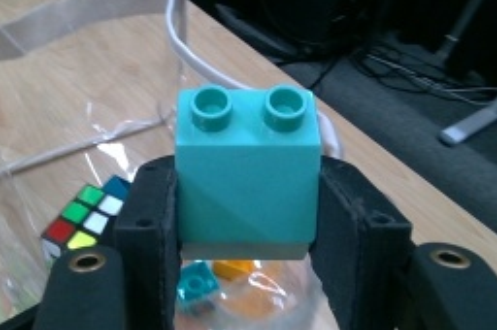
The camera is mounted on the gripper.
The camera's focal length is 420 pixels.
Prompt: Ignore everything else; how wide is the teal brick near [247, 138]? Answer in centimetres.
Response: 2.9cm

